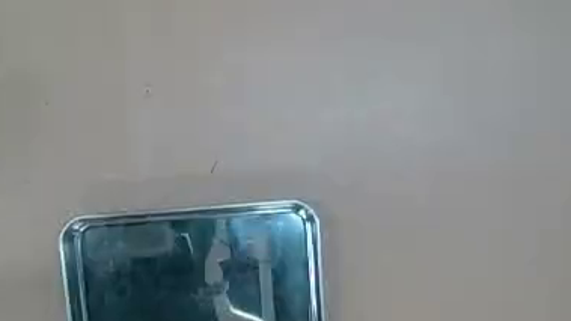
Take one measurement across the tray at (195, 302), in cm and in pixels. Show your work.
Actual span ≈ 27.0 cm
Edges: (67, 314), (322, 295)
Span in the image = √((322 − 67)² + (314 − 295)²) = 256 px
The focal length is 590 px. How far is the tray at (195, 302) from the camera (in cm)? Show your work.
Distance = focal length × actual span ÷ span in the image = 590 × 27.0 ÷ 256 = 62.2 cm
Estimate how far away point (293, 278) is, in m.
0.614
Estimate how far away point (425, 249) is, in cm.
62.0
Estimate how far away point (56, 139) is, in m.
0.601
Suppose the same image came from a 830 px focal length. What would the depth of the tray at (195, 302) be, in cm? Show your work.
Distance = focal length × actual span ÷ span in the image = 830 × 27.0 ÷ 256 = 87.5 cm
